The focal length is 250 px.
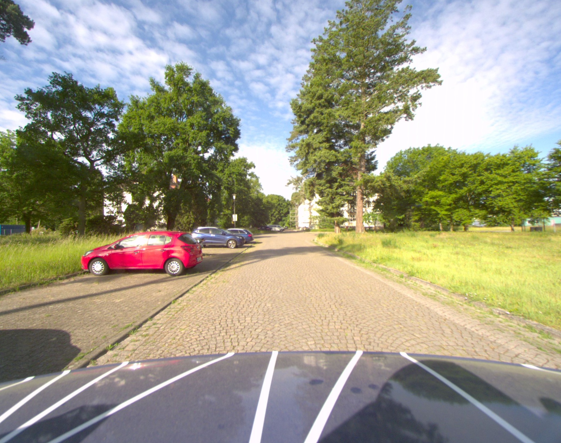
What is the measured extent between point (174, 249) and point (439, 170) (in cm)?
3630

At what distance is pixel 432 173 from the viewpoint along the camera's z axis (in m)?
35.3

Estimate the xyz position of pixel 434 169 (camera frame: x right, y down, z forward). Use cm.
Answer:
(2254, -766, 3730)

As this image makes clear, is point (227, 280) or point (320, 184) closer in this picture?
point (227, 280)

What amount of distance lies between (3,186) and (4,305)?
4798cm

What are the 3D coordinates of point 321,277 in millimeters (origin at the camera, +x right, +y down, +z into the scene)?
(1272, 1772, 7907)

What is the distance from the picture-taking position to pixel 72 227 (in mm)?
33863

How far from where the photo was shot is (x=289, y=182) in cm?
3554

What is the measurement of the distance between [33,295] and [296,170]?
33.7 metres

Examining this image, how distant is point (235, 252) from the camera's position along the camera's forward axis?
16775 millimetres

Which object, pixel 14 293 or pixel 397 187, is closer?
pixel 14 293

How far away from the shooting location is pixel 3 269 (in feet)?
23.9

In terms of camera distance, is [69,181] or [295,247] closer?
[295,247]

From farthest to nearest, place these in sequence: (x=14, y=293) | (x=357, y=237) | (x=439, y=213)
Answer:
(x=439, y=213), (x=357, y=237), (x=14, y=293)

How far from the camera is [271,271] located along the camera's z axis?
906 centimetres

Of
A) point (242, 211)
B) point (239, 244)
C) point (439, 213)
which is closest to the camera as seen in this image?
point (239, 244)

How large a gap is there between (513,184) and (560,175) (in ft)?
16.1

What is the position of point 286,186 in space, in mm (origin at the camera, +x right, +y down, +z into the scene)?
(756, -4957, 35657)

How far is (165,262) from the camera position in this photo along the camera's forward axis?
803cm

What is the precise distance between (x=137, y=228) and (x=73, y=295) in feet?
172

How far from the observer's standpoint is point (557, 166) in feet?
79.5

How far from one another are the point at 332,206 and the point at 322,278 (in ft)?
73.8

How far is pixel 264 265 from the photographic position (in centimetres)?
1032
